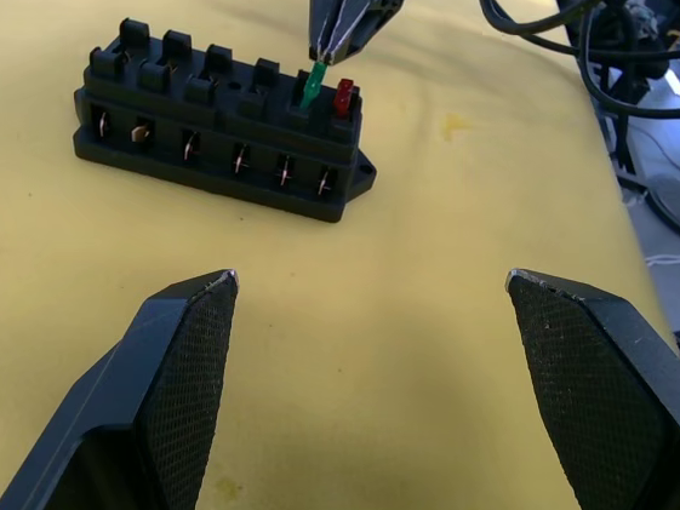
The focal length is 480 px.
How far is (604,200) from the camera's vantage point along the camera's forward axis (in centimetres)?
23.1

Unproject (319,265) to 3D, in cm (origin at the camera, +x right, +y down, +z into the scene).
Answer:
(-0.7, 0.4, 16.3)

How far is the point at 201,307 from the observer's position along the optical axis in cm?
8.2

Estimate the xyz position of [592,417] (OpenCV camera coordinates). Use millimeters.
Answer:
(38, 25, 74)

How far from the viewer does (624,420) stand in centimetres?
6.6

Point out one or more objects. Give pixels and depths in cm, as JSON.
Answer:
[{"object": "red fuse", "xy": [344, 97], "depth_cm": 16.4}, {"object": "green fuse", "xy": [314, 80], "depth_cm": 16.5}]

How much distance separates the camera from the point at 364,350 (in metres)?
0.14

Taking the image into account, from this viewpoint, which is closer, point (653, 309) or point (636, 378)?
point (636, 378)

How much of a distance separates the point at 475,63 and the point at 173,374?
291mm

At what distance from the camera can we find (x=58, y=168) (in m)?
0.17

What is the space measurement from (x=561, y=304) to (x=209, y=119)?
0.12 m

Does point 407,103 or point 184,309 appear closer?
point 184,309

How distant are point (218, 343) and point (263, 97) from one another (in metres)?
0.10

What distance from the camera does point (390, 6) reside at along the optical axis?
16.7 centimetres

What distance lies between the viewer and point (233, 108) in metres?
0.16

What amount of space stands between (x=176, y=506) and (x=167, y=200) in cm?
12.2

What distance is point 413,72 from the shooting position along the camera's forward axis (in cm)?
27.2

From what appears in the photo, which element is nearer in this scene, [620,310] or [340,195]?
[620,310]
